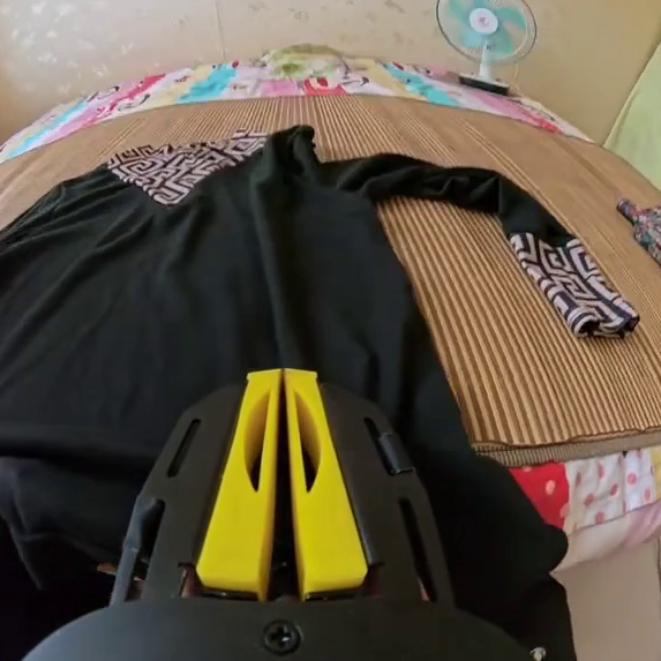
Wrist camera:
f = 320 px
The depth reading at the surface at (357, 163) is 36.0 cm.
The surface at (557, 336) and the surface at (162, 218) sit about 37.0 cm from each other.
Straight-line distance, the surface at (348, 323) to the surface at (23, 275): 32.0 cm.
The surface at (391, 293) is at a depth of 23.0 cm.
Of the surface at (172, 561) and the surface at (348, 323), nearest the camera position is the surface at (172, 561).
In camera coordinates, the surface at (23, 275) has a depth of 23.1 cm.
